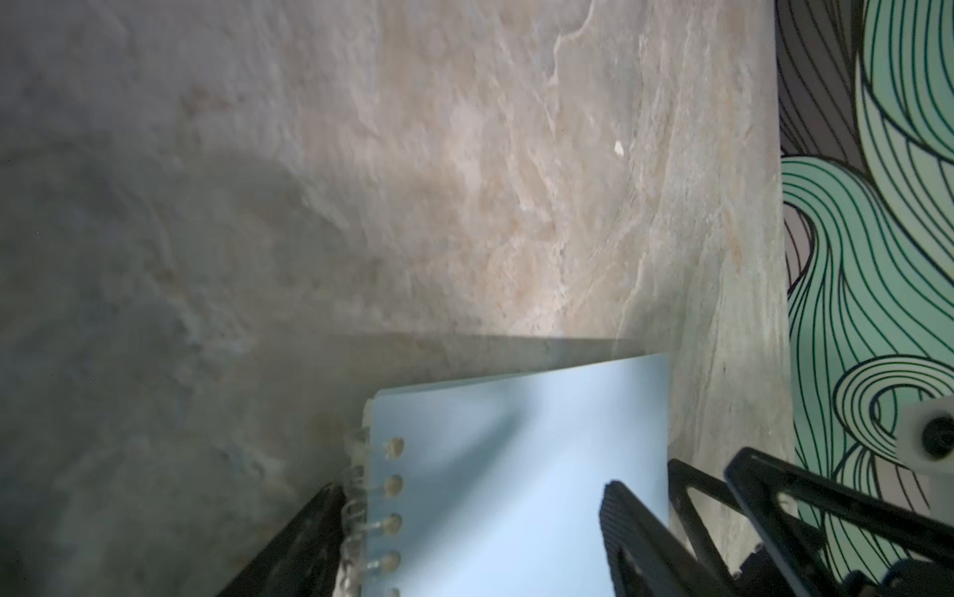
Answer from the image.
[INFO] the light blue notebook distance from fingertips (centimetres): 3.7
